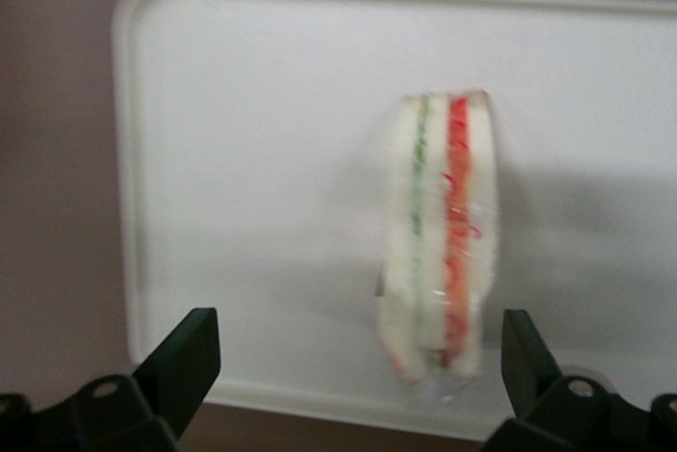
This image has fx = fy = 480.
* **width (the sandwich) (millimetres):** 53
* **the sandwich len (millimetres):** 140
* **the sandwich distance from viewpoint (millimetres):** 216
